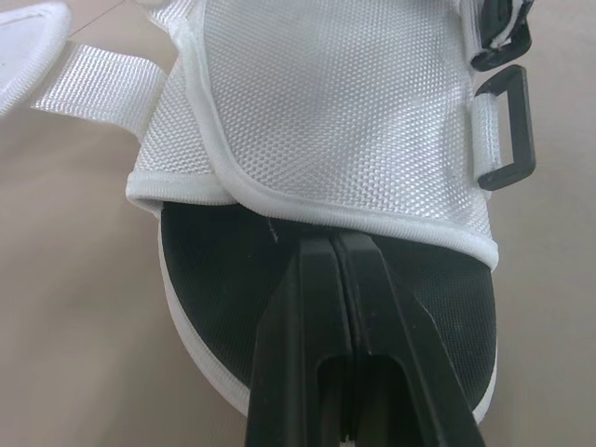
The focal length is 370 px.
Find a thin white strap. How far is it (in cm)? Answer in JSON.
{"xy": [94, 84], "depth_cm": 11.4}
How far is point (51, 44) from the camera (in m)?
0.12
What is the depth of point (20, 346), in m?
0.10
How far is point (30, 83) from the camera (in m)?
0.12
